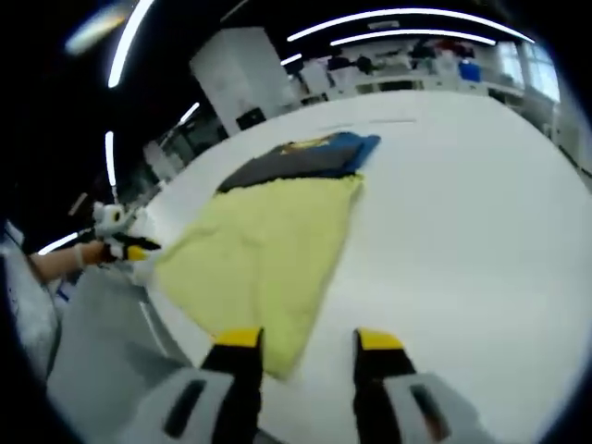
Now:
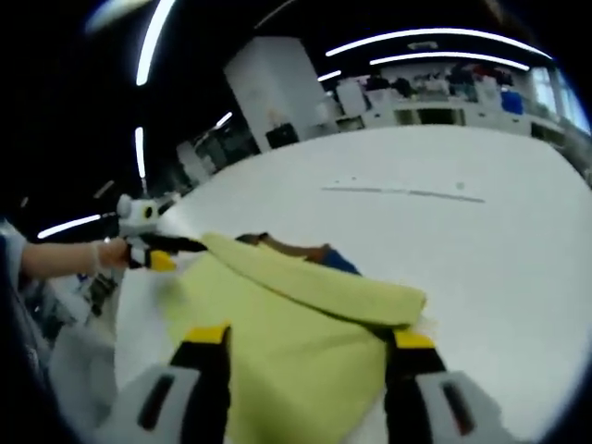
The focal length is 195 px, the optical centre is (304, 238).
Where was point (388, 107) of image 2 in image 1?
[350, 84]
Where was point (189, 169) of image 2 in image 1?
[157, 169]
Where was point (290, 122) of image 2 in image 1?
[259, 106]
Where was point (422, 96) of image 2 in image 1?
[383, 72]
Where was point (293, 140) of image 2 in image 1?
[261, 120]
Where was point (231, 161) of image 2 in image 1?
[200, 152]
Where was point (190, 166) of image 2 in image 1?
[157, 165]
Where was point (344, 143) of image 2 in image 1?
[318, 110]
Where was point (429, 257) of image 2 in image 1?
[384, 137]
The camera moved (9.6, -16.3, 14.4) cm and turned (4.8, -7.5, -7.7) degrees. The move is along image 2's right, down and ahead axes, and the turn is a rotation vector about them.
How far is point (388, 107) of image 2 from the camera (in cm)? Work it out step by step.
Same point in image 1: (350, 84)
Lens distortion: too large to triangulate
Estimated depth ≈ 161.4 cm
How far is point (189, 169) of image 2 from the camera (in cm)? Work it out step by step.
Same point in image 1: (157, 169)
Lens distortion: too large to triangulate
Estimated depth ≈ 464.6 cm
